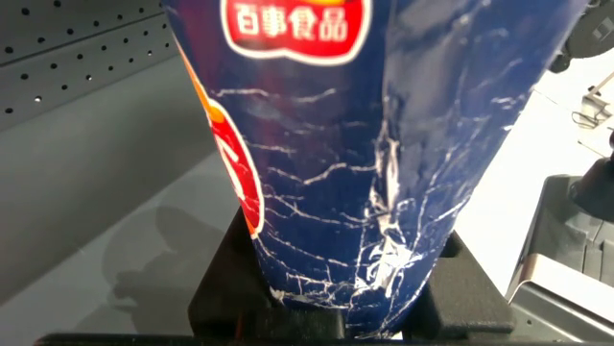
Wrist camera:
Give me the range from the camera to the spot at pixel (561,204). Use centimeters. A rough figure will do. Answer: 44 cm
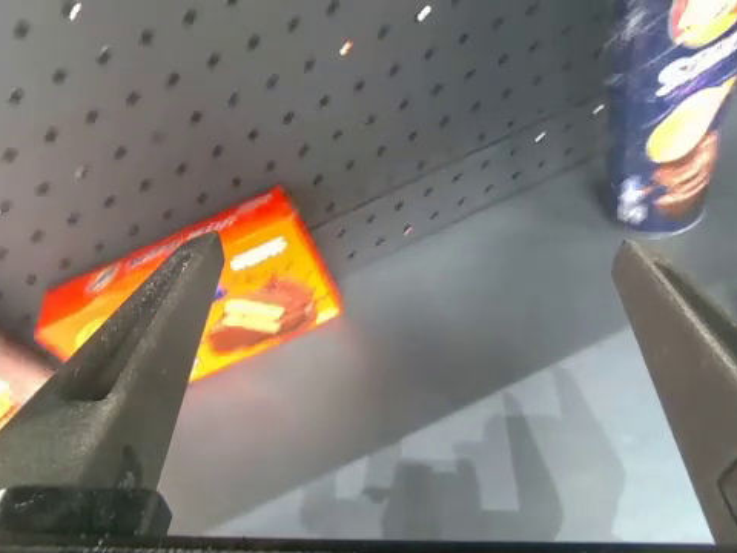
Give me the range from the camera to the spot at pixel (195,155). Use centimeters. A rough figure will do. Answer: 31 cm
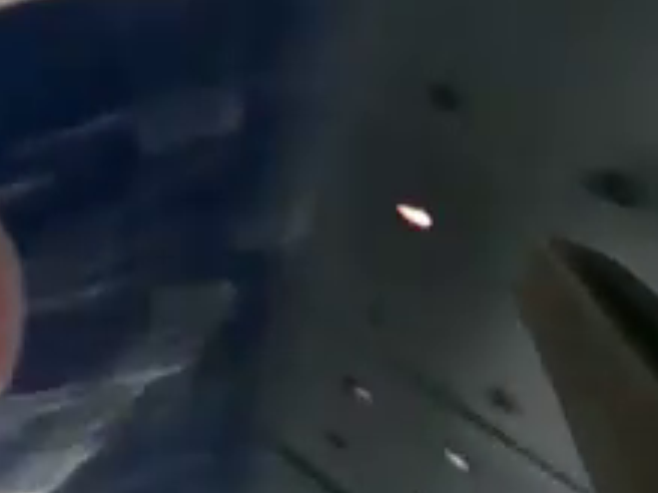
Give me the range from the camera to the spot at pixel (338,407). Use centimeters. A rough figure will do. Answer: 23 cm
